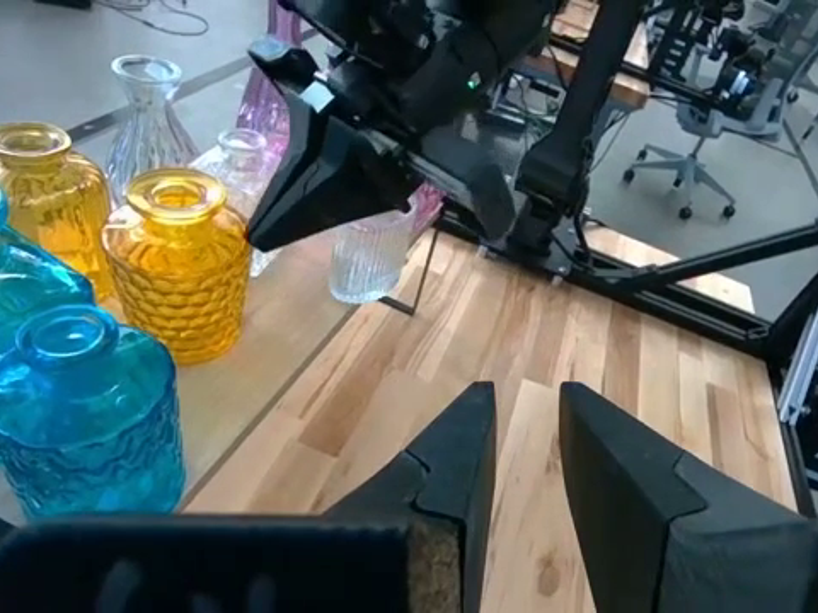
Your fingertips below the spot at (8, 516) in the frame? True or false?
false
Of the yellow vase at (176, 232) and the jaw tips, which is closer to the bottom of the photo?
the jaw tips
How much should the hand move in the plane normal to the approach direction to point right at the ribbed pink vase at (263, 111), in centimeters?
19.4 centimeters to the left, 5.6 centimeters up
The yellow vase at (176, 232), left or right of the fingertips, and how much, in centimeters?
16.1 centimeters to the left
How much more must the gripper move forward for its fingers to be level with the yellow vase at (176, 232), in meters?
0.168 meters
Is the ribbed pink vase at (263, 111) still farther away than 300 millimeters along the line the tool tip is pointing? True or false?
true
